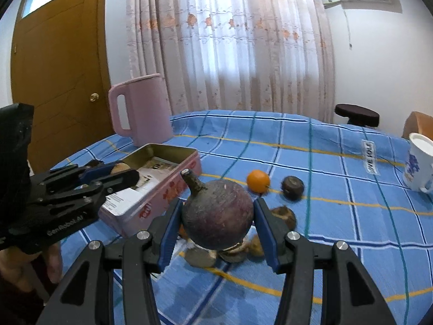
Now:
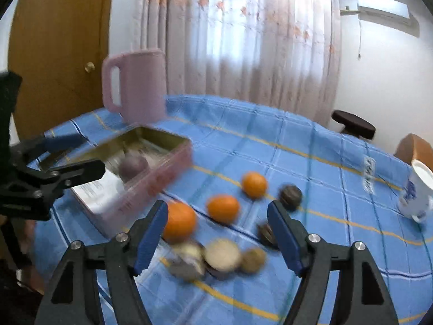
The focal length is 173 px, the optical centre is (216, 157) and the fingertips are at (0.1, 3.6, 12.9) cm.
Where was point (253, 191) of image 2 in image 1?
[258, 187]
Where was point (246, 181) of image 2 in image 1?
[250, 179]
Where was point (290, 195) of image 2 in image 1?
[292, 185]
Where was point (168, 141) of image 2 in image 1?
[178, 155]
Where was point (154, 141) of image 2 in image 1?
[165, 157]
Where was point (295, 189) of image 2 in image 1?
[296, 179]
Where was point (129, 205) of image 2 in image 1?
[148, 210]
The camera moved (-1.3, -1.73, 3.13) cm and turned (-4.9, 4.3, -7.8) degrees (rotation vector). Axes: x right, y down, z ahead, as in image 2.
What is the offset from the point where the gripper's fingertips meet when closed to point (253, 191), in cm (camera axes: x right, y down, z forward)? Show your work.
Same point in image 1: (258, 187)
Lens distortion: small
Corrected for the turn = (258, 187) rotated by (4.9, -4.3, 7.8) degrees = (241, 176)
Parallax in y = 176 - 191 = -15 px
Pixels from centre = 176 - 157 = 19 px
Depth = (focal length · move down - pixels from centre · move ahead) / parallax = (173 · (-1.73) - 19 · 3.13) / (-15) = (-299.29 - 59.47) / (-15) = -358.76 / (-15) = 23.9 cm
Right of the camera ≈ 5.3 cm
Down from the camera ≈ 4.8 cm
Offset = (right, down, depth) - fingertips = (5.3, 4.8, 23.9) - (0.1, 3.6, 12.9) = (5.2, 1.2, 11.0) cm
Between the fingers? no
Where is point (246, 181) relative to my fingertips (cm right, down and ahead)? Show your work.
Same point in image 1: (250, 179)
Lens distortion: too large to triangulate
Depth by eye ≈ 23.8 cm
Right of the camera = (x - centre x) · depth / focal length = (246 - 216) · 23.8 / 173 = 4.1 cm
Down from the camera = (y - centre y) · depth / focal length = (181 - 157) · 23.8 / 173 = 3.3 cm
Offset = (right, down, depth) - fingertips = (4.1, 3.3, 23.8) - (0.1, 3.6, 12.9) = (4.0, -0.3, 10.9) cm
Between the fingers? no
